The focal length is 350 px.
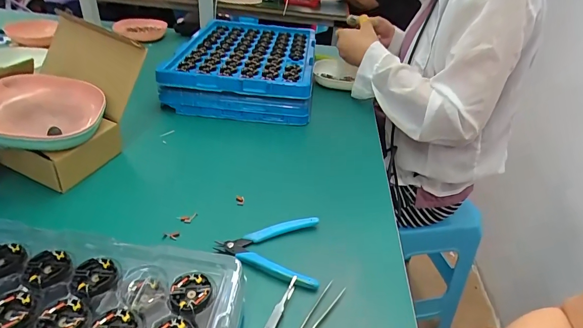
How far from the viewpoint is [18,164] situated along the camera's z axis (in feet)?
1.459

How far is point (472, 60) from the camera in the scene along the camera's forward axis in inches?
20.94

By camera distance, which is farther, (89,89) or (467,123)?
(467,123)

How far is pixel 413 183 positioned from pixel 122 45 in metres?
0.591

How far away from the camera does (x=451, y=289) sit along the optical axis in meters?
0.937

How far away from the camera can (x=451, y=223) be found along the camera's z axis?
827mm

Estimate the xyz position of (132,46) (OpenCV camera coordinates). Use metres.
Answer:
(-0.226, -0.167, 0.497)

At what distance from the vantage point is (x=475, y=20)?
0.522m

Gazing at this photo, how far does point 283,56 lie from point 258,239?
0.460 m

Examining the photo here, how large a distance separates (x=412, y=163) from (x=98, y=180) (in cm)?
55.9

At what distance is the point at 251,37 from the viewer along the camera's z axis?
0.838m

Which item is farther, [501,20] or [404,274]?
[404,274]

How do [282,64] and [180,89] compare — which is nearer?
[180,89]

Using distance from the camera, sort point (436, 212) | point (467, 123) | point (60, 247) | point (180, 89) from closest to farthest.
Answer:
point (60, 247)
point (467, 123)
point (180, 89)
point (436, 212)

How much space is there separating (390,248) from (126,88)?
0.688 m

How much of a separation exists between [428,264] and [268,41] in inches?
40.39

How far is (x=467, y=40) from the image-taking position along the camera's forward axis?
53.2 centimetres

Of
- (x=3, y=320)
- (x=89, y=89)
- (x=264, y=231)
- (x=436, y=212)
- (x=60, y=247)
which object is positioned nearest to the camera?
(x=3, y=320)

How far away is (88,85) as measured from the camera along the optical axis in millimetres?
500

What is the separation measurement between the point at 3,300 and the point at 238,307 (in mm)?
175

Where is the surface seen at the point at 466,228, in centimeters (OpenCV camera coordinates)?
(42.0, 15.5, 83.7)

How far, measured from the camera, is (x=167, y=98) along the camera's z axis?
632 mm

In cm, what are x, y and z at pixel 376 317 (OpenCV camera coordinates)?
(22.1, 40.2, 91.2)
